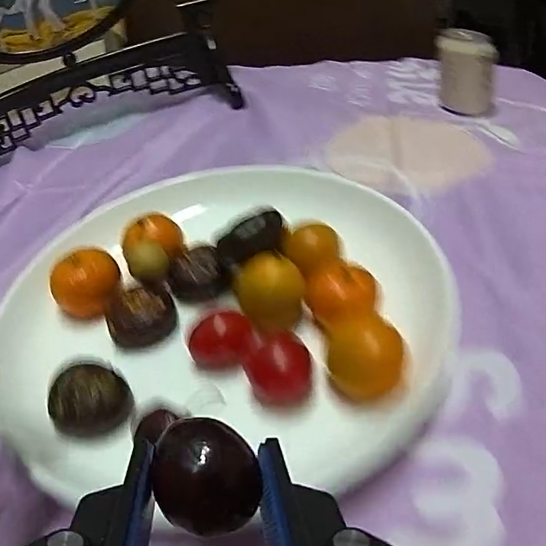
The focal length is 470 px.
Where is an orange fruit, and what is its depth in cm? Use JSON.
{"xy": [366, 351], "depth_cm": 18.8}
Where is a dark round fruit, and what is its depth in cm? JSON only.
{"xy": [205, 472], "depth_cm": 10.6}
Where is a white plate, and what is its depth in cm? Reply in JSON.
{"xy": [332, 441], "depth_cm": 19.3}
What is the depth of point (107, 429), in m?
0.217
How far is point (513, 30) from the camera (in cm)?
217.8
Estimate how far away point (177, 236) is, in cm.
28.4
